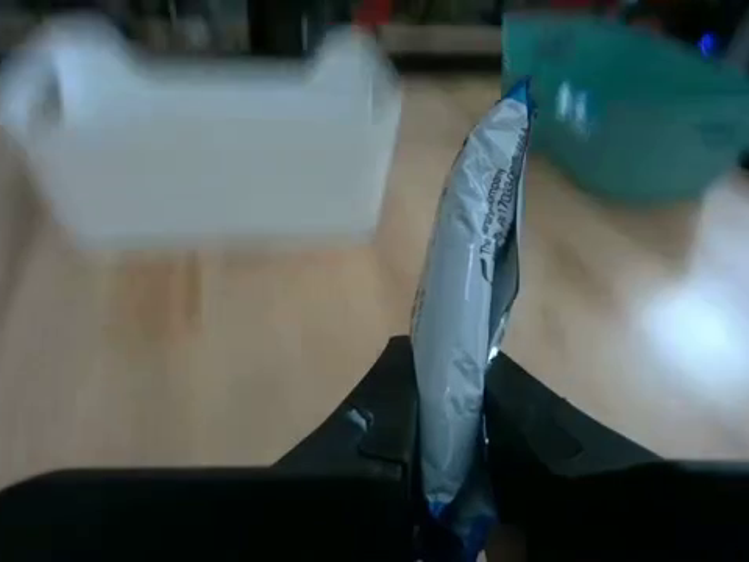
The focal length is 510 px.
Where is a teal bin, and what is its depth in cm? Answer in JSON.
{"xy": [653, 116], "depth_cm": 31.7}
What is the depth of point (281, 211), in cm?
28.3
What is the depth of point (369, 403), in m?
0.074
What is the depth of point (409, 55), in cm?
56.6
